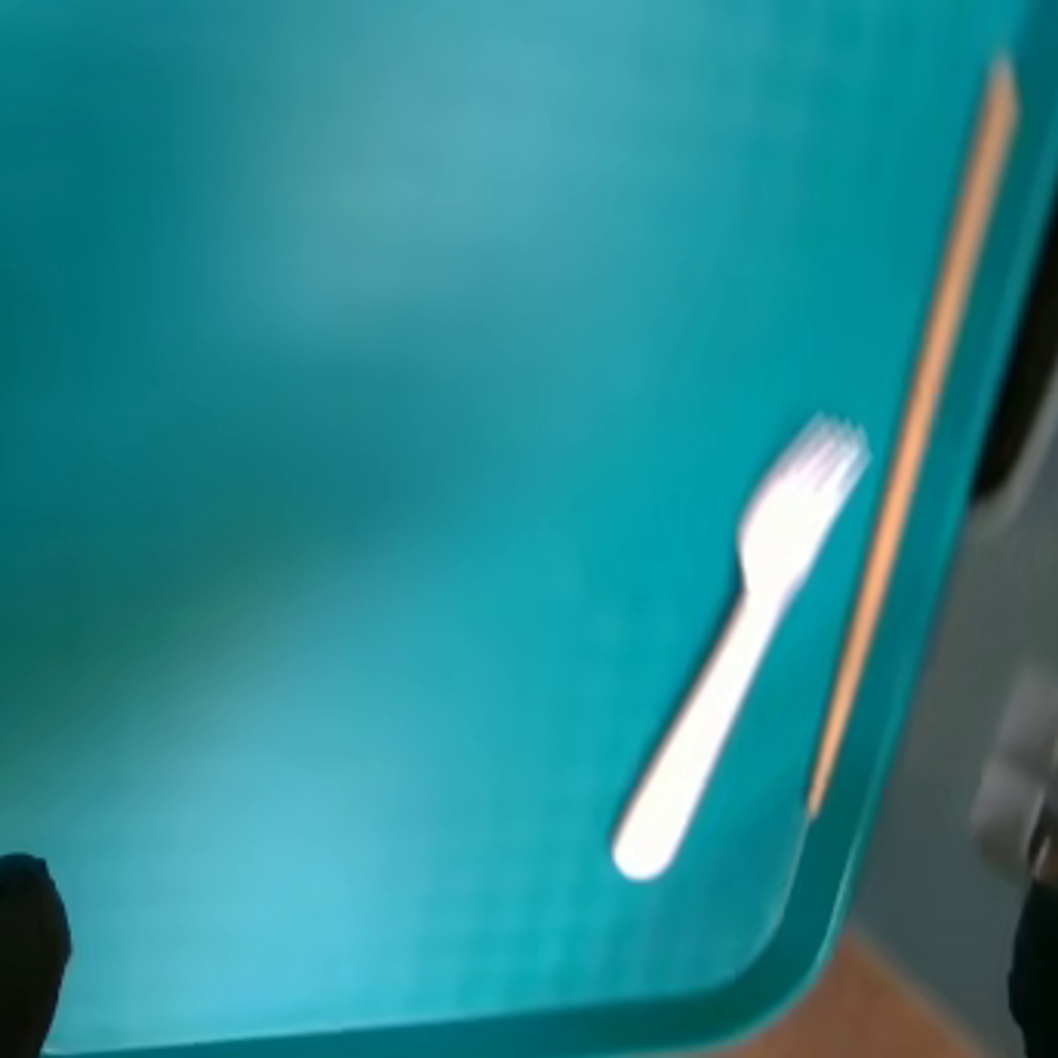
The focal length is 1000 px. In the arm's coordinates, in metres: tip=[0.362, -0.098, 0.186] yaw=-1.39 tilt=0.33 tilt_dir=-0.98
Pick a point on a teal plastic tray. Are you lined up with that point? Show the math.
Teal plastic tray: pixel (376, 290)
Where the gripper would land: (325, 461)
Gap right in the image ≈ 0.015 m
Gap up in the image ≈ 0.045 m
Image right, in the arm's axes = (cos(yaw), sin(yaw)) = (cos(-1.39), sin(-1.39)) = (0.180, -0.984)
Image up, in the arm's axes = (-sin(yaw), cos(yaw)) = (0.984, 0.180)
Move = gap right · image right + gap up · image up = 0.015 · (0.180, -0.984) + 0.045 · (0.984, 0.180) = (0.047, -0.007) m
New position = tip + move = (0.362, -0.098) + (0.047, -0.007) = (0.409, -0.105) m
Length of the move = √(0.047² + (-0.007)²) = 0.048 m
Lined up (within 0.02 m)? 0.048 ≥ 0.02, so no
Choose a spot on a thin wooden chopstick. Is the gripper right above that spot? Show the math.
Thin wooden chopstick: pixel (1001, 103)
Where the gripper would land: (325, 461)
Gap right in the image ≈ 0.197 m
Gap up in the image ≈ 0.096 m
Image right, in the arm's axes = (cos(yaw), sin(yaw)) = (cos(-1.39), sin(-1.39)) = (0.180, -0.984)
Image up, in the arm's axes = (-sin(yaw), cos(yaw)) = (0.984, 0.180)
Move = gap right · image right + gap up · image up = 0.197 · (0.180, -0.984) + 0.096 · (0.984, 0.180) = (0.130, -0.177) m
New position = tip + move = (0.362, -0.098) + (0.130, -0.177) = (0.492, -0.275) m
Length of the move = √(0.130² + (-0.177)²) = 0.220 m
Lined up (within 0.02 m)? 0.220 ≥ 0.02, so no
